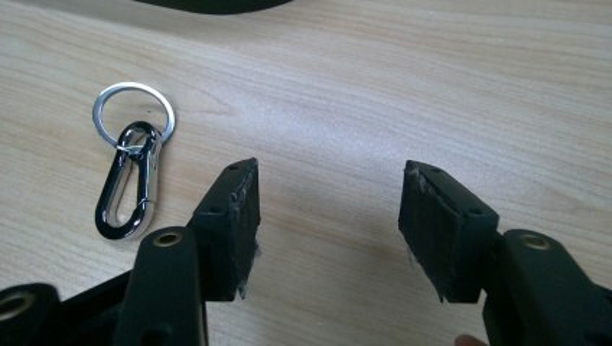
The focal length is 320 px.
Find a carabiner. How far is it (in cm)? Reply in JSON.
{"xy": [136, 154], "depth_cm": 12.4}
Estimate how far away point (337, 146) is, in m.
0.128
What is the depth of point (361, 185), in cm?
12.3
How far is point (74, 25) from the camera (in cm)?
15.6
